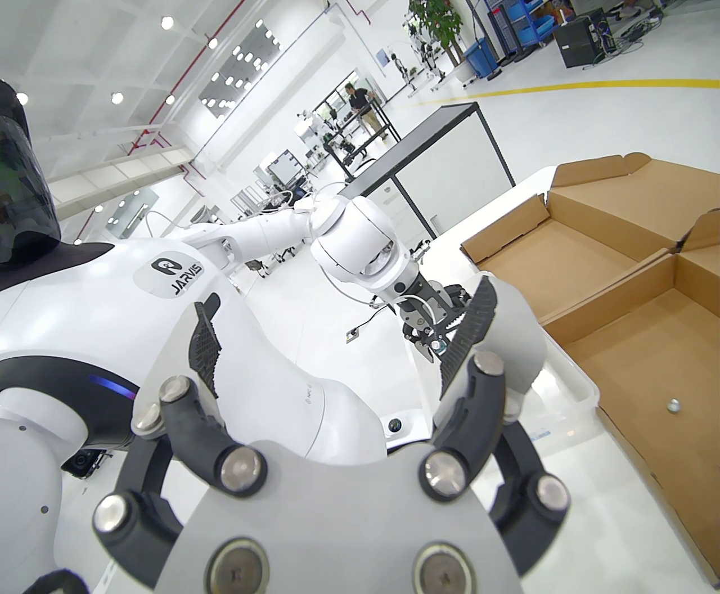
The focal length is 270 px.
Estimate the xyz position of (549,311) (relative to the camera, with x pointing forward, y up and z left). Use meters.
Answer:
(0.473, -0.039, -0.374)

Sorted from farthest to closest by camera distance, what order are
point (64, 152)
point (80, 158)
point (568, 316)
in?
point (80, 158)
point (64, 152)
point (568, 316)

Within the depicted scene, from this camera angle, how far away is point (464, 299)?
40.2cm

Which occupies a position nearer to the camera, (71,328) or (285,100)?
(71,328)

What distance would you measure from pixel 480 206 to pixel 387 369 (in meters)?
1.15

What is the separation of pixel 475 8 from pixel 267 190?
4030 mm

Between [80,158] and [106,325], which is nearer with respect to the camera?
[106,325]

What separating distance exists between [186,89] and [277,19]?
213.1 cm

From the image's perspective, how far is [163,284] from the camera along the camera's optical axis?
0.33 m

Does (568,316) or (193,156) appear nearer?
(568,316)

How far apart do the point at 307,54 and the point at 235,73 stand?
58.12 inches

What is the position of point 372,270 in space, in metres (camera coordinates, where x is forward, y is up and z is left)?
(0.372, 0.027, -0.035)

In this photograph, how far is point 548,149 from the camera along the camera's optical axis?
2057 mm

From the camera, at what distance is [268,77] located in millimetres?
4899

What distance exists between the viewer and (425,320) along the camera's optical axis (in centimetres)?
39.7

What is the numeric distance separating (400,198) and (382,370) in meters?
1.18

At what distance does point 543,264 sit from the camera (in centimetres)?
55.0

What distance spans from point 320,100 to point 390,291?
5915 mm

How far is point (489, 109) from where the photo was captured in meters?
3.42

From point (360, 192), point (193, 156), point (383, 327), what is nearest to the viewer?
point (360, 192)

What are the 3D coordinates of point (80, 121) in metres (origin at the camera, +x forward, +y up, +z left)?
(3.861, 2.616, 4.074)

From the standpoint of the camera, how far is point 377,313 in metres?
2.31

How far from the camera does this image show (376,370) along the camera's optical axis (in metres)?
1.83
